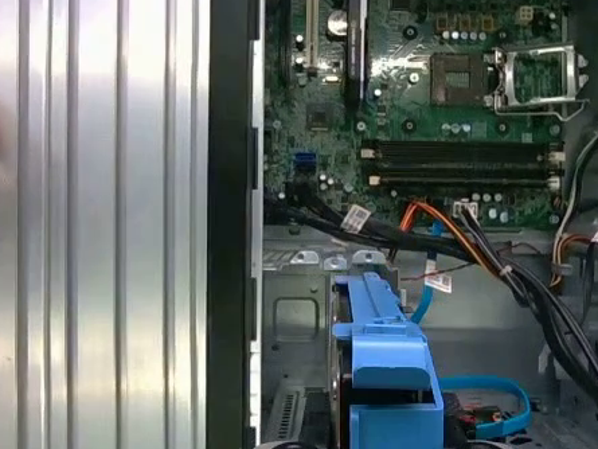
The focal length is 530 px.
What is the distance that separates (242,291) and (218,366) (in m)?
0.039

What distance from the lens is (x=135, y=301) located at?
451mm

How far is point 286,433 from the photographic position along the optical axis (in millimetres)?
347

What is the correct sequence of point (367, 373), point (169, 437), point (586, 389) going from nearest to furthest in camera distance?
point (367, 373) < point (586, 389) < point (169, 437)

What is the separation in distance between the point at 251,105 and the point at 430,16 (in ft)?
0.732

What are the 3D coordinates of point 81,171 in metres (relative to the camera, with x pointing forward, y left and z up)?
(0.453, 0.179, 0.044)

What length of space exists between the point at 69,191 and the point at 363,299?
1.123ft

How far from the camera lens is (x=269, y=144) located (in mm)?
423

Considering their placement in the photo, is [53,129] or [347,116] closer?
[347,116]

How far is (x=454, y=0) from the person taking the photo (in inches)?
16.38

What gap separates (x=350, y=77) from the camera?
0.395m

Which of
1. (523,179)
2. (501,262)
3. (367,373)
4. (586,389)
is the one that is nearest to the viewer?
(367,373)

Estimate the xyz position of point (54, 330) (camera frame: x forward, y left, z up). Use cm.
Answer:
(45.3, 19.9, -8.6)

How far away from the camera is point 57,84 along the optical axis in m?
0.455

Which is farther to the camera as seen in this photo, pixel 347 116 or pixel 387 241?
pixel 347 116

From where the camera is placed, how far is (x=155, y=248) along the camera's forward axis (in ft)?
1.476

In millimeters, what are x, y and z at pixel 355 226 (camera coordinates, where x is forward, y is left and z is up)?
(355, -38, -1)

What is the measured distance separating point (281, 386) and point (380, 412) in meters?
0.330

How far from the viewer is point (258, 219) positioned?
27.7 cm

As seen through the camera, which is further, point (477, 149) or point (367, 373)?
point (477, 149)

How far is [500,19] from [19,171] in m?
0.413

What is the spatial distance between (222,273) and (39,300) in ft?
0.837

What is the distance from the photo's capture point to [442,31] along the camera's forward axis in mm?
413
